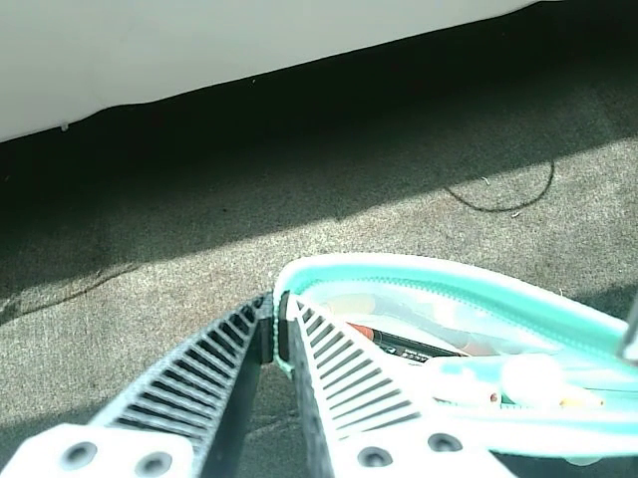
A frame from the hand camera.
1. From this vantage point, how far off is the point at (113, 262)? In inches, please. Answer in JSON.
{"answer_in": 12.9}
